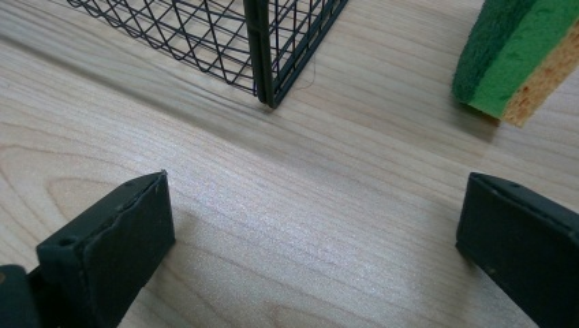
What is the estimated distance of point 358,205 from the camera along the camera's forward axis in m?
0.101

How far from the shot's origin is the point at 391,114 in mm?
117

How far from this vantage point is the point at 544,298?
6.0 cm

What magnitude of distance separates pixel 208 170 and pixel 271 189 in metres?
0.024

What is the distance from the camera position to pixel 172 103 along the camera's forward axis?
0.120m

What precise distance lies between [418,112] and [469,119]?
0.020 meters

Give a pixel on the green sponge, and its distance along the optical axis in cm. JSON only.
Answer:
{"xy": [519, 52], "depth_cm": 8.5}

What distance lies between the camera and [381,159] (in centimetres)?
10.8

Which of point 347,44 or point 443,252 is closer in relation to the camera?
point 443,252

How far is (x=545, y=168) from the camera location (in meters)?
0.106

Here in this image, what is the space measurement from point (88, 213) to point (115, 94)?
0.079m

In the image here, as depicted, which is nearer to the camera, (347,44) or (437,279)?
(437,279)

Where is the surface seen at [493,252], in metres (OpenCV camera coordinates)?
(0.050, 0.022, 0.072)

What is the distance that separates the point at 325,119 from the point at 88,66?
10.7cm

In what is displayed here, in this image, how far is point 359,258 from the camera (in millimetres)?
93

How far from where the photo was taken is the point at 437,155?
4.29 inches

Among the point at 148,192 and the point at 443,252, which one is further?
the point at 443,252

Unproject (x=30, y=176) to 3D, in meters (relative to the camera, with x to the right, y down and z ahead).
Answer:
(-0.093, 0.005, 0.107)
